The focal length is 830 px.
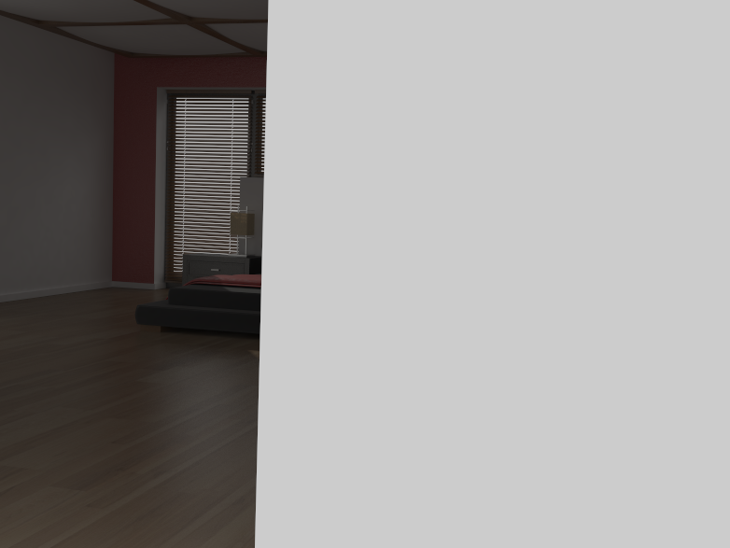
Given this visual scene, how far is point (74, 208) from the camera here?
8.26 m

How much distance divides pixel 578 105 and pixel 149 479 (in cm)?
207

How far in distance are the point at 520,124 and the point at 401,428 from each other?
0.56 meters

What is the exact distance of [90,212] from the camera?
8.51 m

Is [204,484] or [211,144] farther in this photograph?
[211,144]

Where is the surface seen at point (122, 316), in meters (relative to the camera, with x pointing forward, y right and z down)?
(6.69, -1.93, 0.34)

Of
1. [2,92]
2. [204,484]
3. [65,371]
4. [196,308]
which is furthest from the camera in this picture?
[2,92]

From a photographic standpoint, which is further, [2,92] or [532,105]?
[2,92]

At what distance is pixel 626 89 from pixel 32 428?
2.88m

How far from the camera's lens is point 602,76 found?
131 cm

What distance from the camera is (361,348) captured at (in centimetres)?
146

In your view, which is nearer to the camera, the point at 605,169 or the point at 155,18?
the point at 605,169

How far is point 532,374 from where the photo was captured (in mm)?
1375

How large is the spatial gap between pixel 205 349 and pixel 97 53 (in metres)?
4.49

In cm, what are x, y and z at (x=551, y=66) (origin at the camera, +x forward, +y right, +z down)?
(133, 30, -34)

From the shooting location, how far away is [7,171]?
7.34 m

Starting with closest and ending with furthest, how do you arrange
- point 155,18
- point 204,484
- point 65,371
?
point 204,484 < point 65,371 < point 155,18

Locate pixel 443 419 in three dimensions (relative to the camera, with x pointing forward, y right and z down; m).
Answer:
(1.42, 0.14, 0.25)

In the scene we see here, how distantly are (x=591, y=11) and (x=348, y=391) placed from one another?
0.76 meters

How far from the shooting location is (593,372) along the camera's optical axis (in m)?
1.35

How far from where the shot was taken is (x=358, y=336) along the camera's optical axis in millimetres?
1458

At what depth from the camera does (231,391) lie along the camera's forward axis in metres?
4.16

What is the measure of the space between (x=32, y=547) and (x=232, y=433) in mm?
1206
